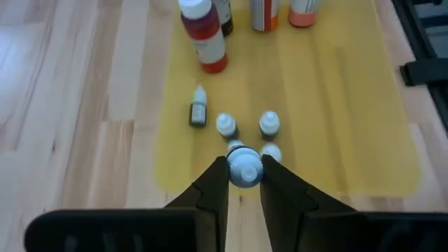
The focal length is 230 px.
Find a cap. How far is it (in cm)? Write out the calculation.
Location: (269, 121)
Opposite edges: (269, 111), (269, 134)
Size in the image = 134 - 111 = 23 px
Actual size: about 2.2 cm
Depth = focal length * actual size / size in the image = 230 * 2.2 / 23 = 22.0 cm
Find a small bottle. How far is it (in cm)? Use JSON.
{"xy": [199, 12], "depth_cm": 19.9}
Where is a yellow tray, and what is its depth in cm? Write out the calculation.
Location: (310, 73)
Opposite edges: (164, 92), (399, 98)
Size in the image = sqrt((399 - 164)^2 + (98 - 92)^2) = 235 px
Actual size: about 26.3 cm
Depth = focal length * actual size / size in the image = 230 * 26.3 / 235 = 25.7 cm
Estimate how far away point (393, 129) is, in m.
0.225
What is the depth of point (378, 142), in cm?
22.2
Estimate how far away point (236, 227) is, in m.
0.212
